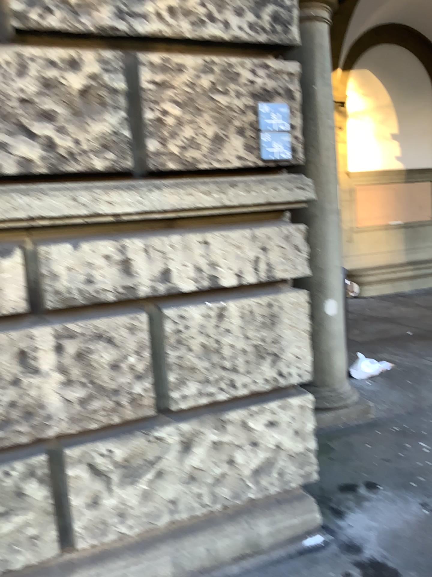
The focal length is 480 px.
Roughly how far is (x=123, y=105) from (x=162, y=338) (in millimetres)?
940

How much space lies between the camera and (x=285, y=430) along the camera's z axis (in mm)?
2254

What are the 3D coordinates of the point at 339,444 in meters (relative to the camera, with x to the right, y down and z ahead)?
(0.86, 1.12, 3.29)

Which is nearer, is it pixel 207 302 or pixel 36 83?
pixel 36 83

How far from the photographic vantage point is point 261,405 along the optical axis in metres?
2.21

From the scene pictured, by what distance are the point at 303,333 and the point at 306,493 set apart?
1.00 metres

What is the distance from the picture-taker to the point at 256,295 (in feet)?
7.19

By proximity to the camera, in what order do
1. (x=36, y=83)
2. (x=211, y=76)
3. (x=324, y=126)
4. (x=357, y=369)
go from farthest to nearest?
1. (x=357, y=369)
2. (x=324, y=126)
3. (x=211, y=76)
4. (x=36, y=83)

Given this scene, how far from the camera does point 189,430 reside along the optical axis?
6.87 ft

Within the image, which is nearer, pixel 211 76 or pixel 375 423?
pixel 211 76

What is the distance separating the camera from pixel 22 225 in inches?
70.6

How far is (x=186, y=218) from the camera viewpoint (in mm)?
2021

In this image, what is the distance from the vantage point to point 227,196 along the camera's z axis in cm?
201

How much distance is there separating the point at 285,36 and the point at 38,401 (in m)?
1.85

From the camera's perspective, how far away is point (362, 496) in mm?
2676

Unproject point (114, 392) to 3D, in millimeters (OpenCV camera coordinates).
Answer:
(-409, 448, 1943)

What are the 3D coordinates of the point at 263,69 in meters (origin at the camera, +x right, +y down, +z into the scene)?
(0.21, -0.91, 2.05)

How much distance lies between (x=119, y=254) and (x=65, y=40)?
83 cm

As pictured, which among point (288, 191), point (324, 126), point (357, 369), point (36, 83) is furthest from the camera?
point (357, 369)

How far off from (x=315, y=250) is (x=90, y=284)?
2.04 meters

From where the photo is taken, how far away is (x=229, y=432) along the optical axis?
2158 millimetres

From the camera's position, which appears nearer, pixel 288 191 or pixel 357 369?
pixel 288 191

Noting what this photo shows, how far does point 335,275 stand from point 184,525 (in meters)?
2.14
